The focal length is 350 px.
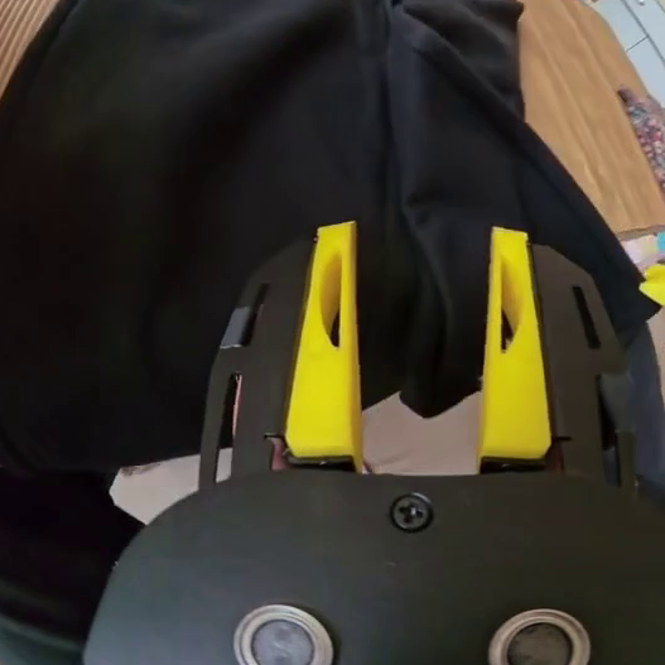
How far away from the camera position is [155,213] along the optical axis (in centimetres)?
18.7

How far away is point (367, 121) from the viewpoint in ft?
0.795

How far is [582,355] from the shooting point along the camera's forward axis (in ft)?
0.231

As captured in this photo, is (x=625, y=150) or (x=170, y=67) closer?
(x=170, y=67)

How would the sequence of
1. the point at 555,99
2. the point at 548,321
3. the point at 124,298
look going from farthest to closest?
1. the point at 555,99
2. the point at 124,298
3. the point at 548,321

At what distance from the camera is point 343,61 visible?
240mm

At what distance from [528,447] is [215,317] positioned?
0.177 meters

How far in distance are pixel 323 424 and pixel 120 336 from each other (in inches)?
6.28

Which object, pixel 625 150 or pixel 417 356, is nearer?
pixel 417 356

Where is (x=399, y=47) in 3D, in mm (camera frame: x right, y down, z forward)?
(47, -251, 244)

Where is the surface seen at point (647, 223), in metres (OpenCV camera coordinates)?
(0.600, -0.177, 0.475)

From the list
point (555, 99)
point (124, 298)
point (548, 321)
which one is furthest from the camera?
point (555, 99)

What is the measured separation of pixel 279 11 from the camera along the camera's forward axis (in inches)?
8.30

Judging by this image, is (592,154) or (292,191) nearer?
(292,191)

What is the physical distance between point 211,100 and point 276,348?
0.192m

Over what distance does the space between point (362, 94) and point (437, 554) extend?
11.69 inches

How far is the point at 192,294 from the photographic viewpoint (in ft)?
0.652

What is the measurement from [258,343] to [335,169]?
0.179 meters

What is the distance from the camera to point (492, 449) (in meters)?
0.064

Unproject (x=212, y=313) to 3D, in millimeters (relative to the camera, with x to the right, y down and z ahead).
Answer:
(-68, -8, 203)

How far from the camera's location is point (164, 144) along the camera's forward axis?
0.185 meters

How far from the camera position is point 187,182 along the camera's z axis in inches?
7.57

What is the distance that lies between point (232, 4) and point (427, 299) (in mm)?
280
